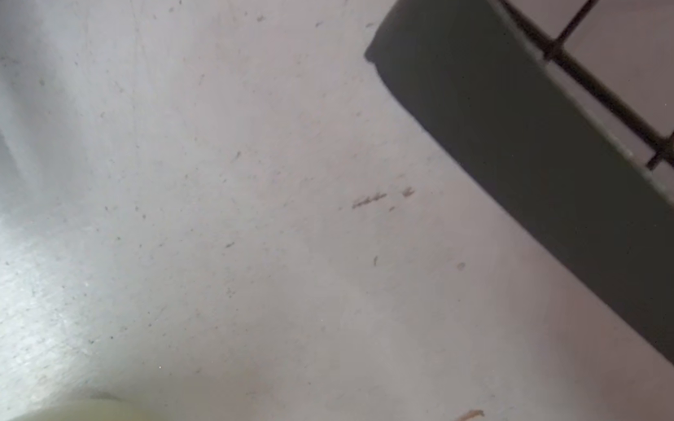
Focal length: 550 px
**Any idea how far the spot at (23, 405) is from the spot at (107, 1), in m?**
Approx. 0.117 m

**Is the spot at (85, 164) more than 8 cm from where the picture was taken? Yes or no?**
Yes

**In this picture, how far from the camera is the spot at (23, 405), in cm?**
Approx. 14.8 cm

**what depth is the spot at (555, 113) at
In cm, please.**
Approx. 10.3 cm

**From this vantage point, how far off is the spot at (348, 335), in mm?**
Approx. 168 mm

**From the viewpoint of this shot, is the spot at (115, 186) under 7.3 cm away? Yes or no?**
No

